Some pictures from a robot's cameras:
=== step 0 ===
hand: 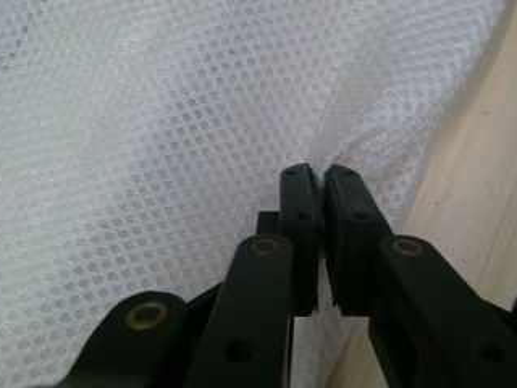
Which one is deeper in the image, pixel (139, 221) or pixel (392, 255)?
Pixel (139, 221).
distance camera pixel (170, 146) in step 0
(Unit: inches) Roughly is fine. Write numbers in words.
Five inches.
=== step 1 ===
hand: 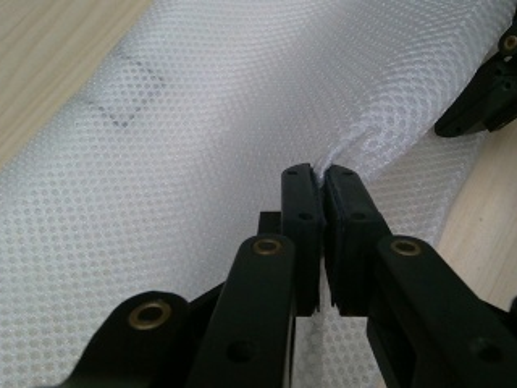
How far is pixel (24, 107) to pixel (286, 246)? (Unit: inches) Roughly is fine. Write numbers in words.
Eight inches.
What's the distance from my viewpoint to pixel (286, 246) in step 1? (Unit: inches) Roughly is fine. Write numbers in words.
Three inches.
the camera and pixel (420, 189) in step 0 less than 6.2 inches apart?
Yes.
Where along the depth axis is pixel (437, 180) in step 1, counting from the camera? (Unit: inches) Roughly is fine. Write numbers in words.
Six inches.
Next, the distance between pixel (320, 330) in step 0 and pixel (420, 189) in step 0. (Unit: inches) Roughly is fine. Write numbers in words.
Two inches.
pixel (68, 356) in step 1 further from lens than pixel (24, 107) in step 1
No.
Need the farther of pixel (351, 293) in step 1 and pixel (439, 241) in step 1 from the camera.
Pixel (439, 241) in step 1.
